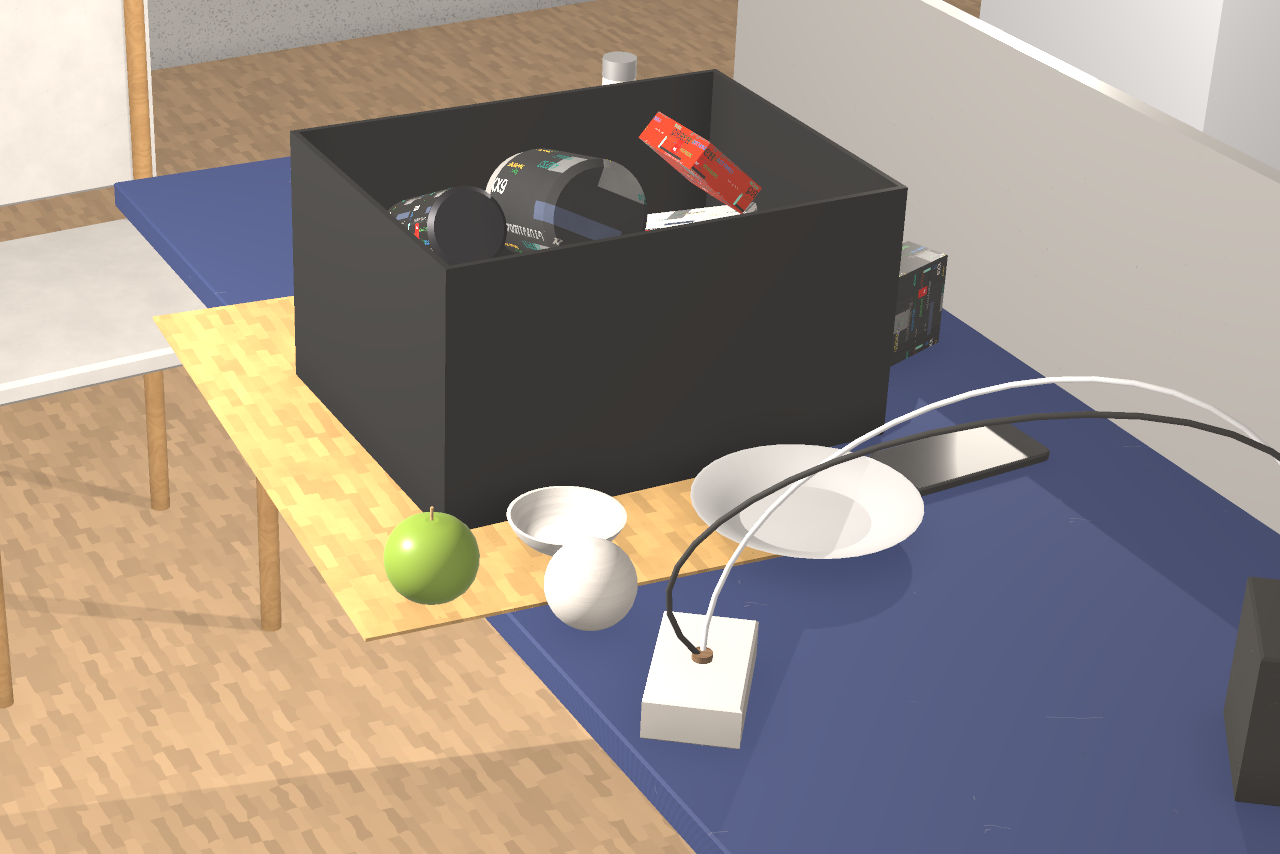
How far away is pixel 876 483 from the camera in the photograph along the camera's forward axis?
194.1cm

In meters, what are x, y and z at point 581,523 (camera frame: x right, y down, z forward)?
(-0.045, 0.074, 1.883)

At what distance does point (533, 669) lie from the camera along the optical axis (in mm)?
1757

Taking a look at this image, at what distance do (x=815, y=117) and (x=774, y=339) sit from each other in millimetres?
763

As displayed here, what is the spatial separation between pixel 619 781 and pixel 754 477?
1217 millimetres

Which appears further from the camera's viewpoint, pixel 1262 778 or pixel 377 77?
pixel 377 77

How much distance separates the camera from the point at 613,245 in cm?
182.9

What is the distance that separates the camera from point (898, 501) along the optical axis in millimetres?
1915

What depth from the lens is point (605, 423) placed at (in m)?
1.90

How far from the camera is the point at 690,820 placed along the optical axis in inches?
62.10

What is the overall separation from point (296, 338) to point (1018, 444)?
60.9cm

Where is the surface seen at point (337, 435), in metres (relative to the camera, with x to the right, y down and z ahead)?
(-0.246, 0.007, 2.003)

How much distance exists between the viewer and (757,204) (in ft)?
7.04

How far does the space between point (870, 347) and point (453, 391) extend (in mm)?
373

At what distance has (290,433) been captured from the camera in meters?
2.00

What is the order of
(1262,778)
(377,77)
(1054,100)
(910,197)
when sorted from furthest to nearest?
1. (377,77)
2. (910,197)
3. (1054,100)
4. (1262,778)

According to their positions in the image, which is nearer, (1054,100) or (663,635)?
(663,635)
